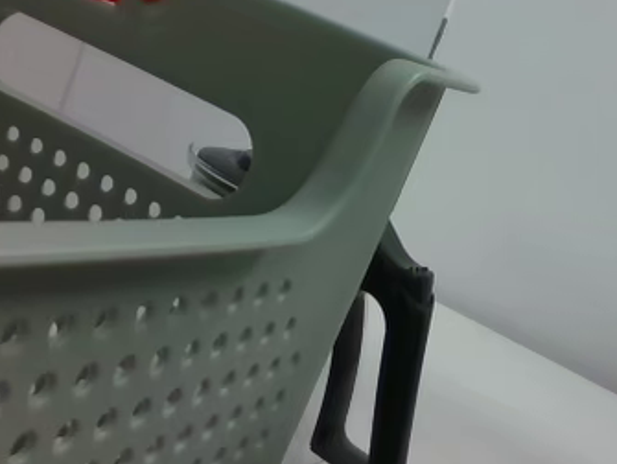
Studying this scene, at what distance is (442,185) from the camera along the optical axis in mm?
883

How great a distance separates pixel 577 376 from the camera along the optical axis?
81.8 cm

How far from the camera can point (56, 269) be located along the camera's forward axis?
16.8 centimetres

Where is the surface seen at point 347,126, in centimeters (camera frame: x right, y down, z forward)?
(0.8, -2.2, 22.7)

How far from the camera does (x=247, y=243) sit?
197 millimetres

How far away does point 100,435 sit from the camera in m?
0.203

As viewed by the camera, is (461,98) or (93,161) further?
(461,98)

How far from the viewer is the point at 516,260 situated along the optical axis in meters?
0.861

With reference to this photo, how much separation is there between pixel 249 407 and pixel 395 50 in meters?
0.108

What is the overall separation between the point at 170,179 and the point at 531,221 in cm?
54.7

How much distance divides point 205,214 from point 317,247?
0.337 feet

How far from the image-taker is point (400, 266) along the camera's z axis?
444 mm

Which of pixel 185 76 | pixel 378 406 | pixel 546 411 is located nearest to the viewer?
pixel 185 76

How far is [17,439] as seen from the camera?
7.16 inches

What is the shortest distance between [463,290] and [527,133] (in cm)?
13.4

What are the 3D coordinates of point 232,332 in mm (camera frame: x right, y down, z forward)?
(-15, 20, 230)

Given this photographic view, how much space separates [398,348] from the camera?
0.447m

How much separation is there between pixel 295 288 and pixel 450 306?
65.3 centimetres

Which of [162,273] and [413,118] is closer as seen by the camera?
[162,273]

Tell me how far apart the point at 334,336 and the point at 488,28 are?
2.031ft

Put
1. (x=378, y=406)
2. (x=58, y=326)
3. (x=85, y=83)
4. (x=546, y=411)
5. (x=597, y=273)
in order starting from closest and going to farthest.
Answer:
(x=58, y=326), (x=378, y=406), (x=85, y=83), (x=546, y=411), (x=597, y=273)

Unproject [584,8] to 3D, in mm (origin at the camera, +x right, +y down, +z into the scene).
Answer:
(207, -168, 825)

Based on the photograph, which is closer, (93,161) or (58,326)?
(58,326)
